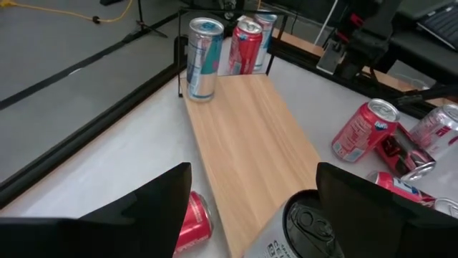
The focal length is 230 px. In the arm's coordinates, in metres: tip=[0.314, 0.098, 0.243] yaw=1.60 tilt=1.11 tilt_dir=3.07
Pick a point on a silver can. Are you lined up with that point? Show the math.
Silver can: pixel (205, 27)
Where the gripper would land, going straight down: below the image
Error right in the image ≈ -0.037 m
Error up in the image ≈ 0.287 m
Image right, in the arm's axes = (cos(yaw), sin(yaw)) = (cos(1.60), sin(1.60)) = (-0.029, 1.000)
Image up, in the arm's axes = (-sin(yaw), cos(yaw)) = (-1.000, -0.029)
Move = error right × image right + error up × image up = -0.037 × (-0.029, 1.000) + 0.287 × (-1.000, -0.029) = (-0.286, -0.045) m
Target = tip + move = (0.314, 0.098) + (-0.286, -0.045) = (0.028, 0.053) m
Distance to move = √((-0.286)² + (-0.045)²) = 0.290 m
Lined up (within 0.02 m)? 0.290 ≥ 0.02, so no
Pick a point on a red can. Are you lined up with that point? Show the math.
Red can: pixel (371, 125)
Where the gripper would land, going straight down: below the image
Error right in the image ≈ 0.252 m
Error up in the image ≈ 0.208 m
Image right, in the arm's axes = (cos(yaw), sin(yaw)) = (cos(1.60), sin(1.60)) = (-0.029, 1.000)
Image up, in the arm's axes = (-sin(yaw), cos(yaw)) = (-1.000, -0.029)
Move = error right × image right + error up × image up = 0.252 × (-0.029, 1.000) + 0.208 × (-1.000, -0.029) = (-0.215, 0.246) m
Target = tip + move = (0.314, 0.098) + (-0.215, 0.246) = (0.099, 0.344) m
Distance to move = √((-0.215)² + 0.246²) = 0.327 m
Lined up (within 0.02 m)? 0.327 ≥ 0.02, so no
